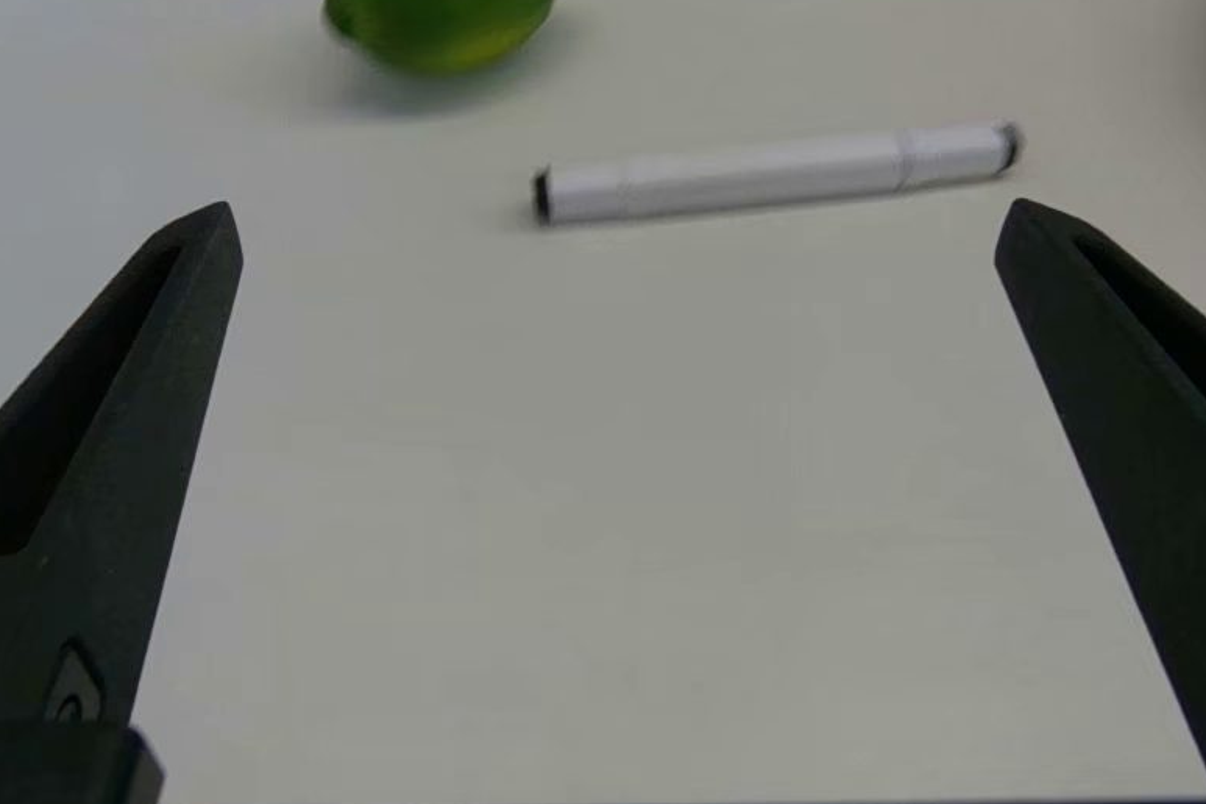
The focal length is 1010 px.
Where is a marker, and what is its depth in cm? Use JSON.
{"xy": [871, 161], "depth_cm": 31.5}
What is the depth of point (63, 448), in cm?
8.5
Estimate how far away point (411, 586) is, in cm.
24.2
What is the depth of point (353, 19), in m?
0.343
